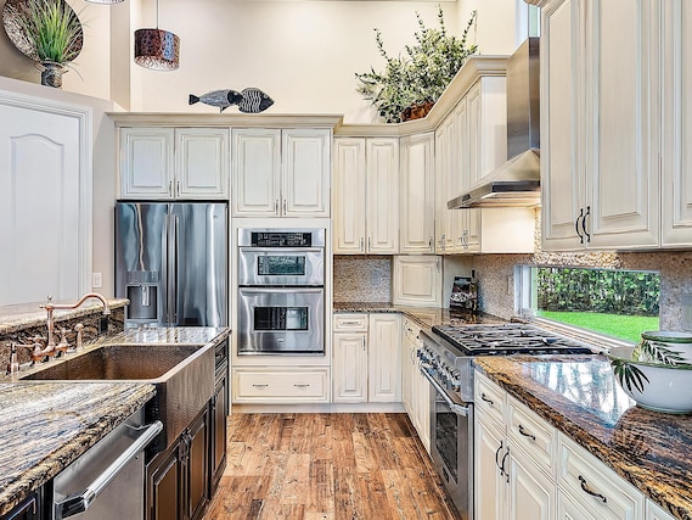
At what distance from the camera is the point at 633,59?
58.9 inches

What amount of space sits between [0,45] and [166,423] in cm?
375

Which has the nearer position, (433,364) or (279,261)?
(433,364)

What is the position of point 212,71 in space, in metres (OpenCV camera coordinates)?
(-1.29, -1.82, 4.95)

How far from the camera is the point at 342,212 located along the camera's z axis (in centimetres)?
461

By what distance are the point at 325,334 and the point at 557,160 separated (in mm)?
2717

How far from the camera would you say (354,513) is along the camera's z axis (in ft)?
8.83

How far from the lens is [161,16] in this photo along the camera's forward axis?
4.92m

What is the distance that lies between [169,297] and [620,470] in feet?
12.1

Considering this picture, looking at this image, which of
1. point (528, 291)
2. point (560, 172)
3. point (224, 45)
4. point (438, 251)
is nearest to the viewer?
point (560, 172)

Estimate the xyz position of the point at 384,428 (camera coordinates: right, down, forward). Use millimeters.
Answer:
(305, 1319, 4053)

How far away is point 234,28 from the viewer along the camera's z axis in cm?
497

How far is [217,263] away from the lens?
4228mm

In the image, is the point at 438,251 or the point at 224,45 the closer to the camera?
the point at 438,251

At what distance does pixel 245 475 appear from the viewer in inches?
124

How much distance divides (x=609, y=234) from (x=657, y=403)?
53cm

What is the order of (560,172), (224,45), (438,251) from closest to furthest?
(560,172) < (438,251) < (224,45)

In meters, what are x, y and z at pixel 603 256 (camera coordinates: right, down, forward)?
(1.21, -0.02, 2.43)

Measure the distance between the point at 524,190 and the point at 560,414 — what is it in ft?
3.97

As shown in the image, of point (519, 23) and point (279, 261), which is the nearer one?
point (519, 23)

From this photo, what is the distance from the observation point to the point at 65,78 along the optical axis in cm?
432

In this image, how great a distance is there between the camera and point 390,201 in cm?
461

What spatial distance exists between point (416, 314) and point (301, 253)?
3.61 ft
